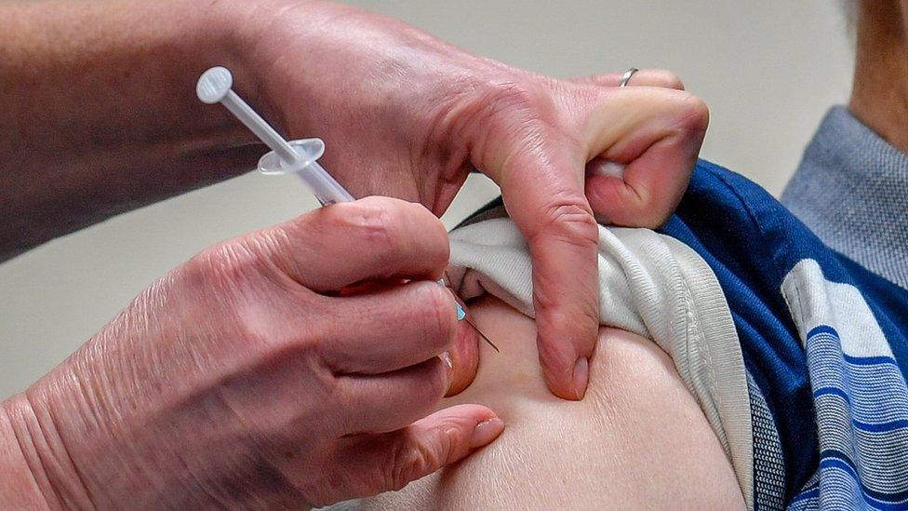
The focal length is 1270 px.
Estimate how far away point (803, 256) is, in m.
0.423
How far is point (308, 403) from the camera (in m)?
0.340
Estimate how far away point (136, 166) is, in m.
0.530
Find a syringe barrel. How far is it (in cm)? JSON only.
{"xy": [323, 184], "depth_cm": 34.2}
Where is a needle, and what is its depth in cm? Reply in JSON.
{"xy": [470, 320], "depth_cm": 42.2}
